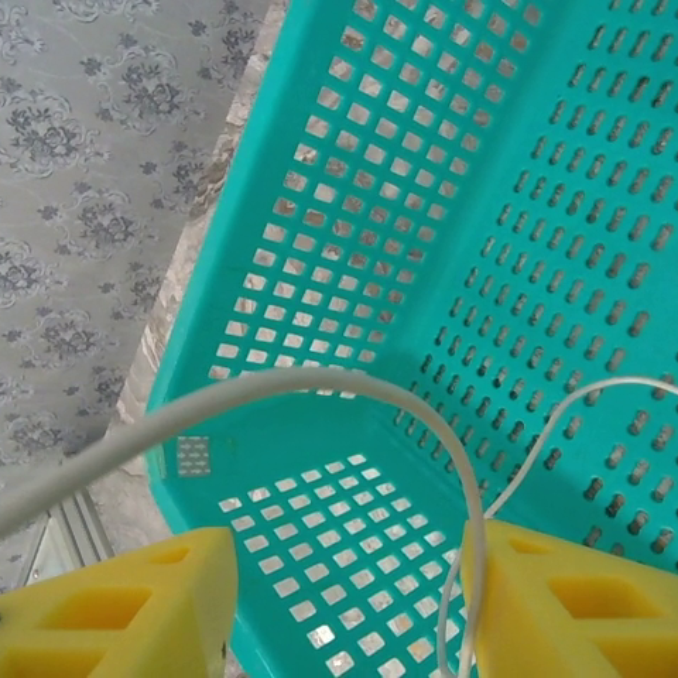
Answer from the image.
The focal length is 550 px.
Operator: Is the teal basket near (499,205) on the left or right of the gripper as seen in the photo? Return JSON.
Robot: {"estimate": "right"}
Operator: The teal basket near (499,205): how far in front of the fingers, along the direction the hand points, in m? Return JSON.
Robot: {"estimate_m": 0.172}
